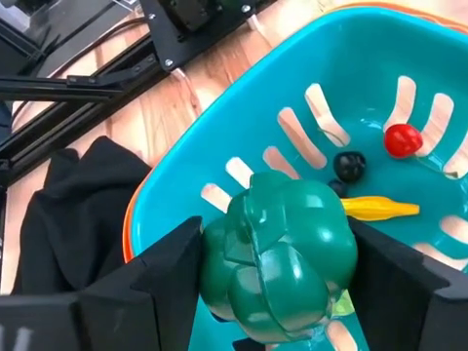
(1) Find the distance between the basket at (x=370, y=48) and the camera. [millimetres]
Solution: About 209 mm
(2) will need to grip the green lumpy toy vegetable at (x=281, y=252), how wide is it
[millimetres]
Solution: About 40 mm
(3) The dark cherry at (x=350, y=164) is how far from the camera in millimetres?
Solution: About 237 mm
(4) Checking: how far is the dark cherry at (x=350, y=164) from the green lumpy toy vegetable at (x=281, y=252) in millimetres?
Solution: About 173 mm
